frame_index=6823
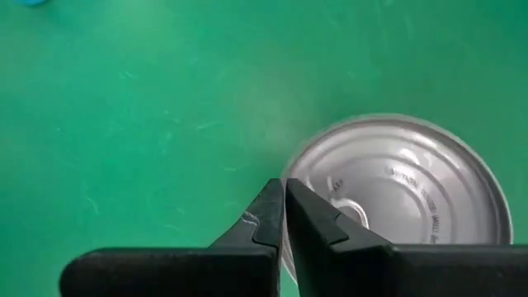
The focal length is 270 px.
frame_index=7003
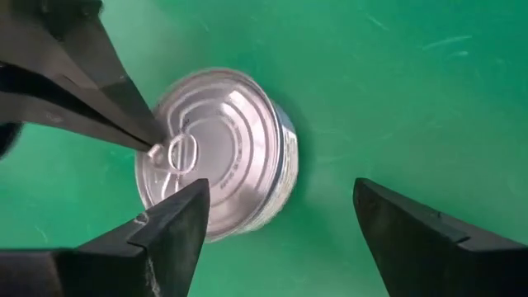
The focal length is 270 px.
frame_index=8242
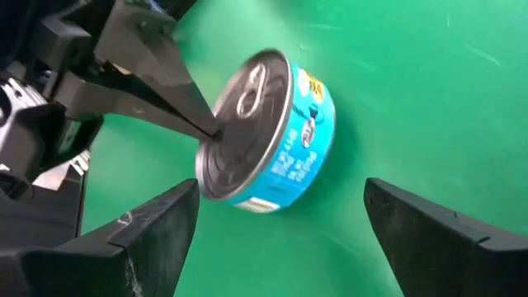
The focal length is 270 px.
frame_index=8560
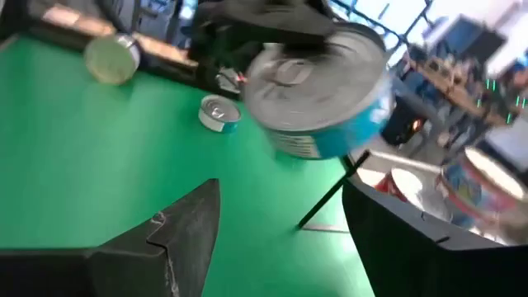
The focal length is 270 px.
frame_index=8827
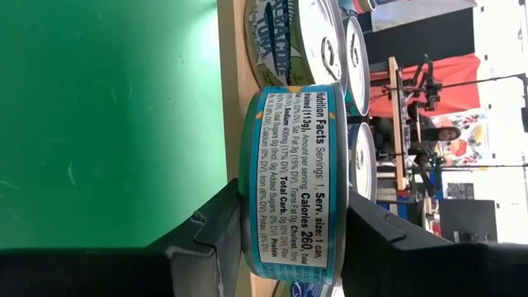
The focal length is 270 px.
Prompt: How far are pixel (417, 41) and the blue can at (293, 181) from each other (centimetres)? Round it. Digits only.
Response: 519

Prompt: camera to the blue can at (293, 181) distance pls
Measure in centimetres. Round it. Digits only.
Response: 8

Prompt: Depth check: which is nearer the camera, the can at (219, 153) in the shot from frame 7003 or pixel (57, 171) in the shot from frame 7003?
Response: can at (219, 153) in the shot from frame 7003

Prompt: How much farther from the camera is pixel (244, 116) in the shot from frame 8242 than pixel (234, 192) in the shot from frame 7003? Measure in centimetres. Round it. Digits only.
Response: 2

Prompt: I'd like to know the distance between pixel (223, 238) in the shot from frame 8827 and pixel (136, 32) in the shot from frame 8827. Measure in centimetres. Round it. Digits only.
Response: 25

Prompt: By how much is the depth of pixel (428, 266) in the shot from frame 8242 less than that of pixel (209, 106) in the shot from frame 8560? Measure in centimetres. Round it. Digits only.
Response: 46

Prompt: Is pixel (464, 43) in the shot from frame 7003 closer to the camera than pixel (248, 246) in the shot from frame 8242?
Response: yes

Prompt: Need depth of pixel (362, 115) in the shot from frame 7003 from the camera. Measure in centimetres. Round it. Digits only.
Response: 14

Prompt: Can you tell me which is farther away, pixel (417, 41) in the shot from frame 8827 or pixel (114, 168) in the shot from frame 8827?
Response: pixel (417, 41) in the shot from frame 8827

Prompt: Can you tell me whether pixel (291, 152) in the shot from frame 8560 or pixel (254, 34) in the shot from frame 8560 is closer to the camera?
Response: pixel (291, 152) in the shot from frame 8560

